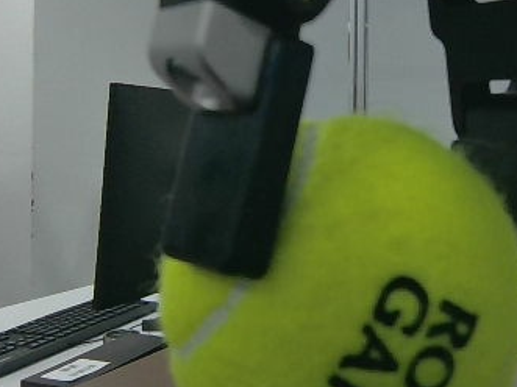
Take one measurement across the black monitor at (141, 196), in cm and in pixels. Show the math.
Real size ≈ 31.2 cm
Edge pixels: (133, 300), (150, 88)
Size in the image = √((150 - 133)² + (300 - 88)²) = 213 px
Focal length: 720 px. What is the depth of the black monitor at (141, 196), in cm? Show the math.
Distance from the camera = focal length × real size / size in the image = 720 × 31.2 / 213 = 105.5 cm
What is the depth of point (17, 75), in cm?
223.8
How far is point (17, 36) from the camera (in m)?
2.237
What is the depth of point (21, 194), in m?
2.240
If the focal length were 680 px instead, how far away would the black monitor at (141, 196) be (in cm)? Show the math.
Distance from the camera = focal length × real size / size in the image = 680 × 31.2 / 213 = 99.6 cm
